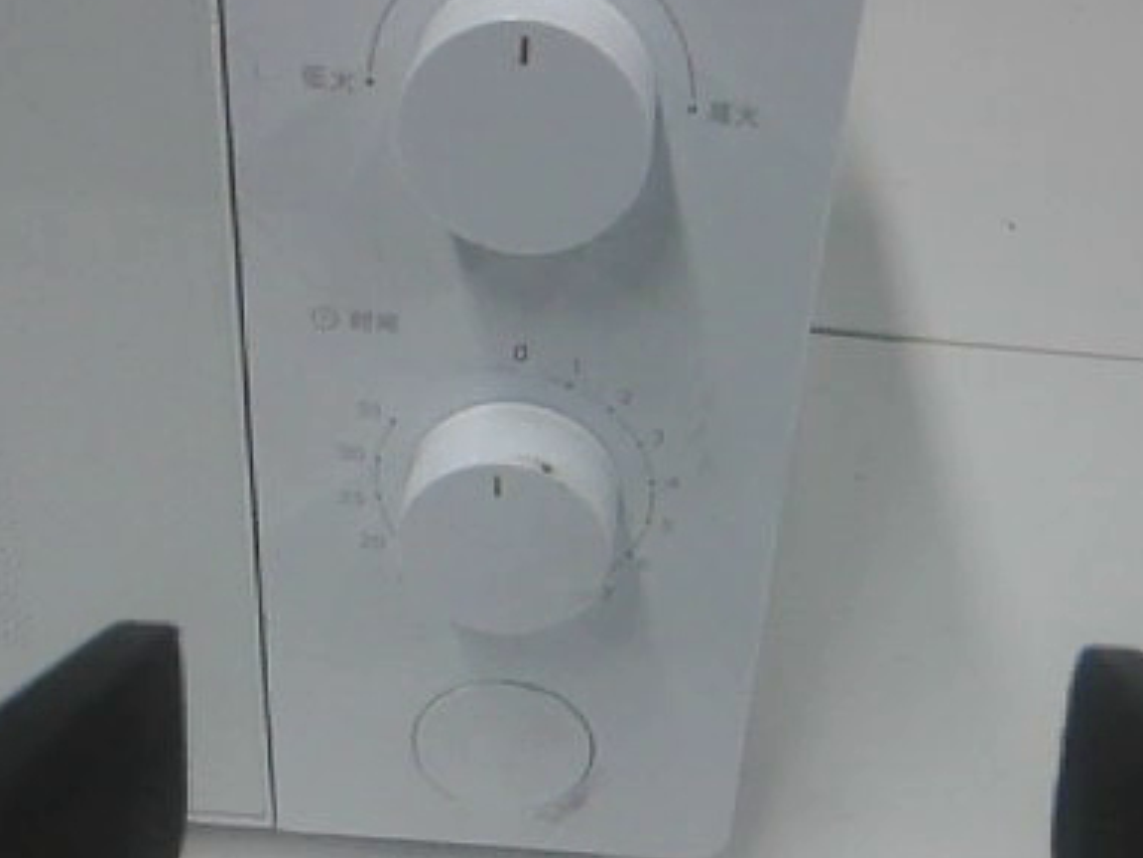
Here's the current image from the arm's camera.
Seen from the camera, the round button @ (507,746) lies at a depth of 29.1 centimetres.
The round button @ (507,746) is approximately 3.5 centimetres in width.
